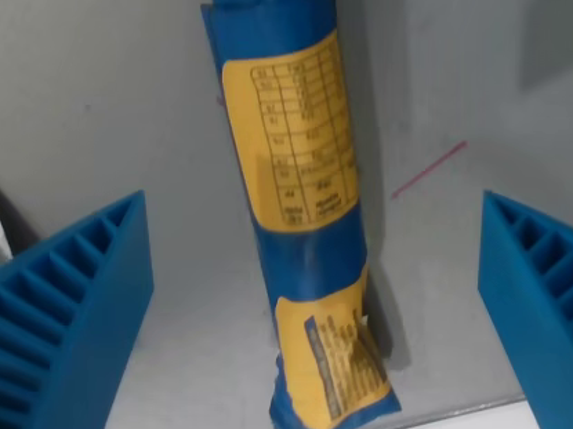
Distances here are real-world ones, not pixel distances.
**The spot at x=449, y=415 to the spot at x=311, y=22, how far?**
0.15 m

**The spot at x=424, y=142 to the spot at x=482, y=180, how far?**
0.02 m

**The spot at x=340, y=128 to the spot at x=84, y=233, how far?**
0.10 m

**The spot at x=424, y=142 and the spot at x=84, y=233: which of them is farther from the lens?**
The spot at x=424, y=142

